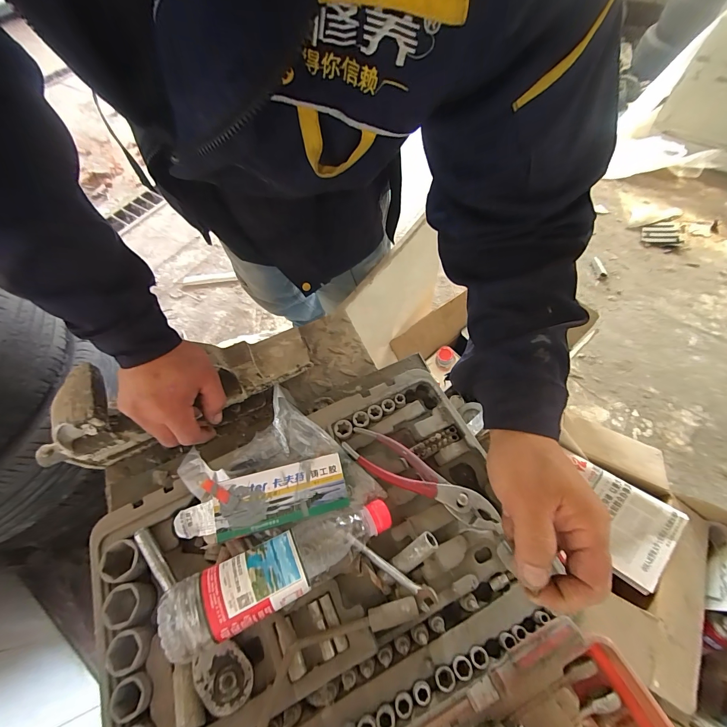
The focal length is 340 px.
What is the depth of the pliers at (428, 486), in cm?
40.7
